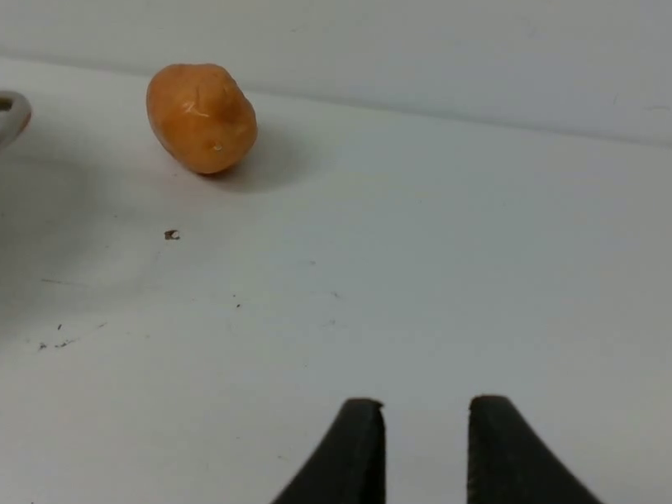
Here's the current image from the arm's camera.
[INFO] estimated 3D distance, the spot at (385, 74) to the spot at (20, 41): 29 centimetres
[INFO] farther from lens, the spot at (20, 41) or the spot at (124, 300): The spot at (20, 41)
[INFO] camera-to-spot at (479, 83) distance: 58 centimetres
[INFO] the spot at (375, 10) z-depth: 56 centimetres
